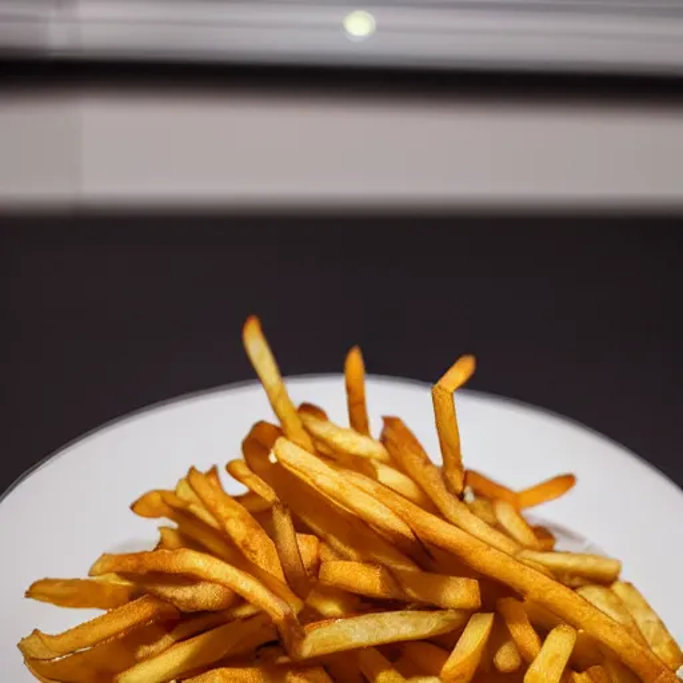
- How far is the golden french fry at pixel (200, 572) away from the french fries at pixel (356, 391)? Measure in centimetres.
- Estimated: 10.7 centimetres.
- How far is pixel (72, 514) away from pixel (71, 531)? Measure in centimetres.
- Estimated: 0.8 centimetres.
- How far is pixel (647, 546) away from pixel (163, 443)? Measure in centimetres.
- Estimated: 20.7 centimetres.
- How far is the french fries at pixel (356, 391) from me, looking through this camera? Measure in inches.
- Maybe 22.1 inches.
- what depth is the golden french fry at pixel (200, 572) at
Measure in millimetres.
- It's 489 millimetres away.
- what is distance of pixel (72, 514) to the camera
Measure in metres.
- Pixel (72, 514) sits about 0.589 metres away.
